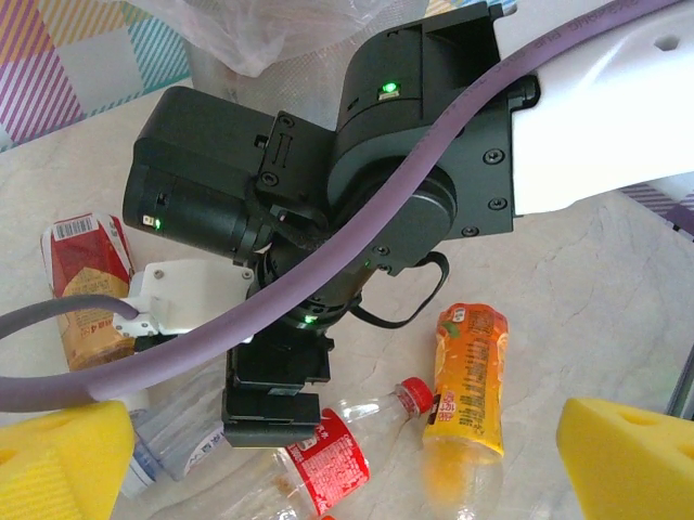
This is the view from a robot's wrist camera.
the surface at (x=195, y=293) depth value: 0.256 meters
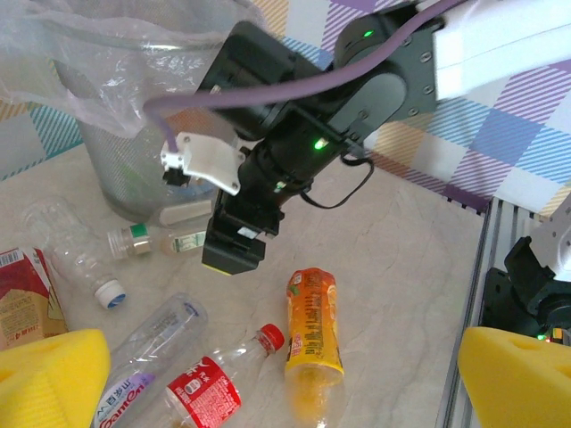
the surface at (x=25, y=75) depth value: 0.364 meters
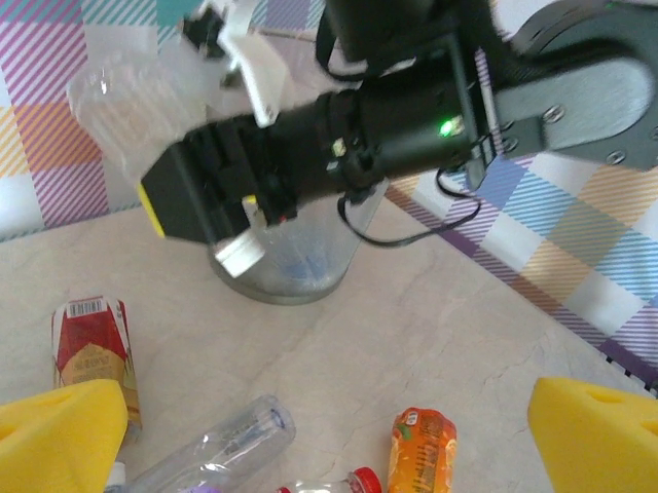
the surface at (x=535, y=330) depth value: 0.625 meters
